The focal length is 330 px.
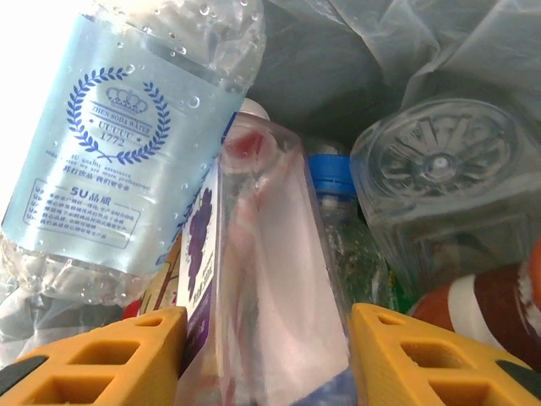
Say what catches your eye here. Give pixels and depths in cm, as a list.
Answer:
- blue label (127, 144): 10.1 cm
- purple label (198, 332): 7.4 cm

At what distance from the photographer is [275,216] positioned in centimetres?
11.6

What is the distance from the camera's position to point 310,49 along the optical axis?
0.163 meters

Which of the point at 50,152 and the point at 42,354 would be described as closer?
the point at 42,354

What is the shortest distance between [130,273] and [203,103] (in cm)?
6.3

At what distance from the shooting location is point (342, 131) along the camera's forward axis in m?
0.217

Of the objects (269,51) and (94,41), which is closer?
(94,41)

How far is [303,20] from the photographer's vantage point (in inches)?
5.82

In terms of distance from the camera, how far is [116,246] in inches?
4.37

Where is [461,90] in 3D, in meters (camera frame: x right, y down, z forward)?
(0.073, -0.042, 0.126)

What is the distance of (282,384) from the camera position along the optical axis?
0.072 metres

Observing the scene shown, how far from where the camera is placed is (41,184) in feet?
0.332

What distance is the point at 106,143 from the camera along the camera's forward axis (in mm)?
100

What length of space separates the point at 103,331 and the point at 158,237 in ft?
0.149

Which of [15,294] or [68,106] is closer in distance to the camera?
[68,106]

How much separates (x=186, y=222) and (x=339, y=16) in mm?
105

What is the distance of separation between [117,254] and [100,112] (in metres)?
0.046

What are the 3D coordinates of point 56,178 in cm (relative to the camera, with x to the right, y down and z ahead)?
(-6.5, -0.7, 10.1)
